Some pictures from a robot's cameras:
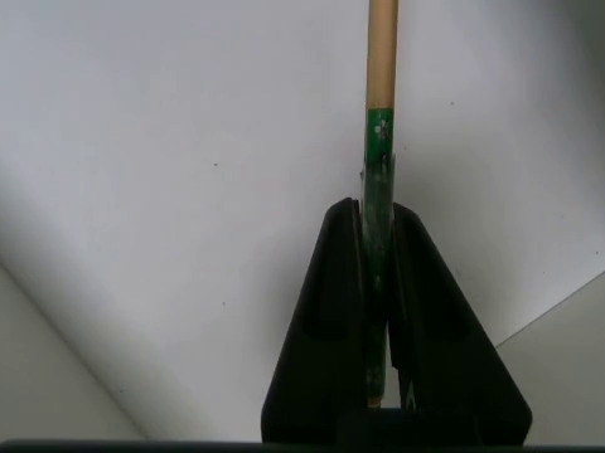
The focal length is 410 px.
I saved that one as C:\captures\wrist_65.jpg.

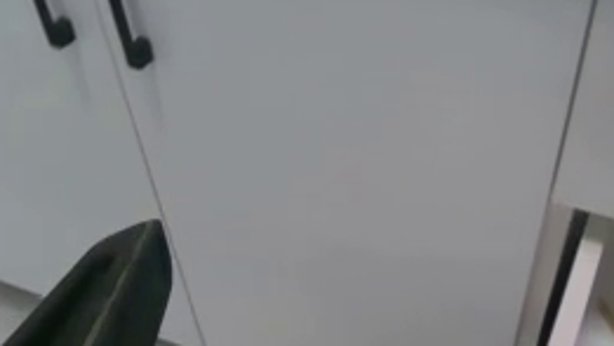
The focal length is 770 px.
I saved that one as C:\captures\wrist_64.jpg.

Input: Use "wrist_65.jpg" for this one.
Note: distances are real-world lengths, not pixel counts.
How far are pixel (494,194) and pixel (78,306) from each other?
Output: The actual distance between pixel (494,194) and pixel (78,306) is close to 20.1 cm.
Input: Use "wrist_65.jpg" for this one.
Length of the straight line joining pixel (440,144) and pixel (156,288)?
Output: The vector from pixel (440,144) to pixel (156,288) has a length of 14.8 cm.
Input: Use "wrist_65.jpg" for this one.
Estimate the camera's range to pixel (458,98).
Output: By my estimate, pixel (458,98) is 18.8 cm from the camera.
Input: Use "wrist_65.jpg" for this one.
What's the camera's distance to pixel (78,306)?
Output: Pixel (78,306) is at a depth of 19.7 cm.
